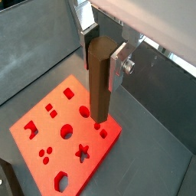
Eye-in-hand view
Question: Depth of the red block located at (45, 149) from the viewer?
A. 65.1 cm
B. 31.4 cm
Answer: B

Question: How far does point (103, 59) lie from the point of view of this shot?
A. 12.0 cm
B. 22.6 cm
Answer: A

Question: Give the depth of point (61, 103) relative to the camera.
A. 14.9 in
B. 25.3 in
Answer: A

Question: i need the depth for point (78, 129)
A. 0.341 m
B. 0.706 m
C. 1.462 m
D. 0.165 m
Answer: A

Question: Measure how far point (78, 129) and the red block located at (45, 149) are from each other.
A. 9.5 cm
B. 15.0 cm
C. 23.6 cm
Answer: A

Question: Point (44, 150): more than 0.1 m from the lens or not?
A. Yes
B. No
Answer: A

